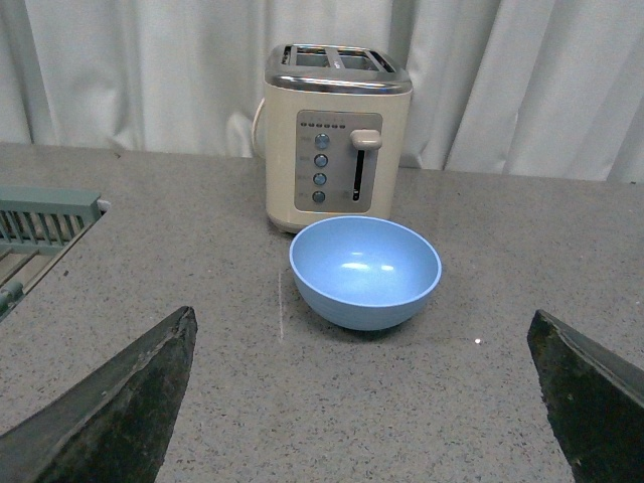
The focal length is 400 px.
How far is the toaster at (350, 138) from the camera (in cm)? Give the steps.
Physical size ≈ 14.5 cm
Edges: (266, 138), (403, 138)
Apparent size = 403 - 266 = 137 px
Depth = focal length · physical size / apparent size = 400 · 14.5 / 137 = 42.3 cm
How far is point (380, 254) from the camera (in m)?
0.429
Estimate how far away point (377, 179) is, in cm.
44.2
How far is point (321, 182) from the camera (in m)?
0.434
